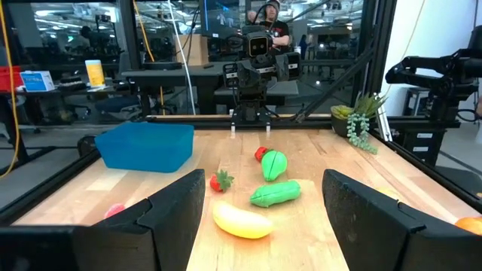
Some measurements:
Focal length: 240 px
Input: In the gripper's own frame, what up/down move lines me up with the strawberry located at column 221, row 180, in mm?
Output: 160 mm down
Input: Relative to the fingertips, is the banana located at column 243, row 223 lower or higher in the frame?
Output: lower
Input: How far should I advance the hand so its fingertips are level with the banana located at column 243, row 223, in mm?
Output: 166 mm
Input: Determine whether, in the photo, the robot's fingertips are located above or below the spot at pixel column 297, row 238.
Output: above
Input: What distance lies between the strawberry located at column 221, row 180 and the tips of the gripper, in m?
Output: 0.326 m
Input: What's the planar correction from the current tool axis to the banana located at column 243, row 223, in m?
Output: 0.010 m to the left and 0.159 m down
